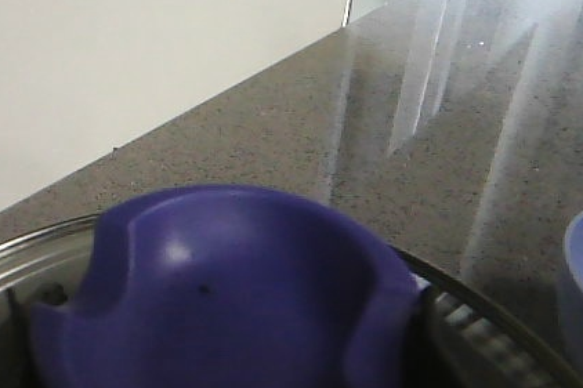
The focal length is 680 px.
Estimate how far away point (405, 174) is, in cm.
50.5
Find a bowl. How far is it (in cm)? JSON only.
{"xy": [221, 350], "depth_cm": 10.3}
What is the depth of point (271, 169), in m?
0.50
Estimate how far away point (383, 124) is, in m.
0.57
